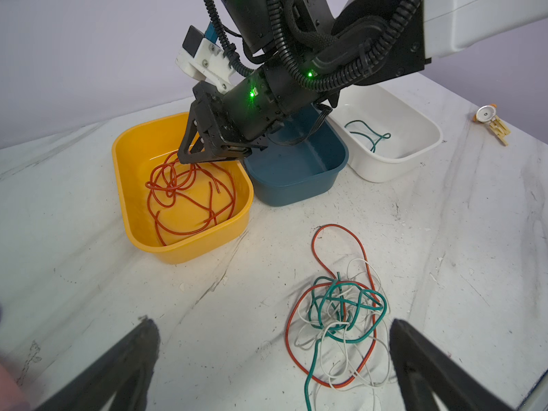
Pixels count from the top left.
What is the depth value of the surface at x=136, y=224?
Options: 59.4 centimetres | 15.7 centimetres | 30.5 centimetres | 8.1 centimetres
30.5 centimetres
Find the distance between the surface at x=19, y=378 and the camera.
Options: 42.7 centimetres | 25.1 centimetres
25.1 centimetres
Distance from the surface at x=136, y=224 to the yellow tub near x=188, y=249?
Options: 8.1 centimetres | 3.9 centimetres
8.1 centimetres
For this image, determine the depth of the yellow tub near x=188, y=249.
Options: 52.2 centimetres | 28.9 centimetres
28.9 centimetres
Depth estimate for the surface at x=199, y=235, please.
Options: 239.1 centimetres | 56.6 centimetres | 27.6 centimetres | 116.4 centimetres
27.6 centimetres
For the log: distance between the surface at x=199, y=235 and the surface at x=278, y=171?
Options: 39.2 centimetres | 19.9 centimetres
19.9 centimetres
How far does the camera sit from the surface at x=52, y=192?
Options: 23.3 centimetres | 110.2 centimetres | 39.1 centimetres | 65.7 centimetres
39.1 centimetres
